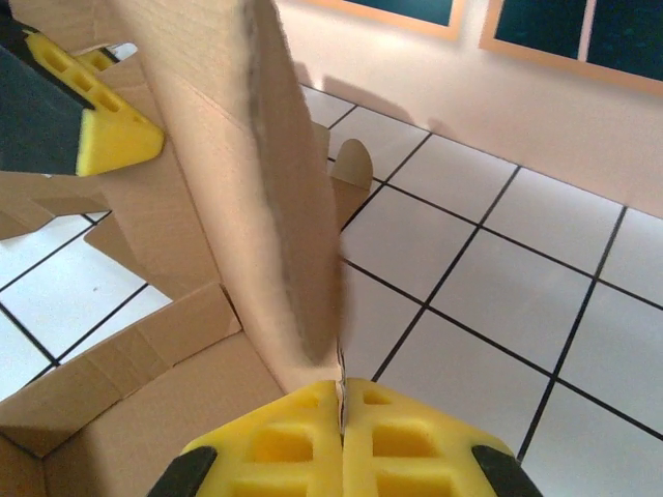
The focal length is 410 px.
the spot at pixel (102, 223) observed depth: 38 centimeters
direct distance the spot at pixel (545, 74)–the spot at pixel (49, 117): 36 centimeters
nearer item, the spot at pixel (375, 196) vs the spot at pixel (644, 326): the spot at pixel (644, 326)
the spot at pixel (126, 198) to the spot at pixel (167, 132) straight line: 5 centimeters
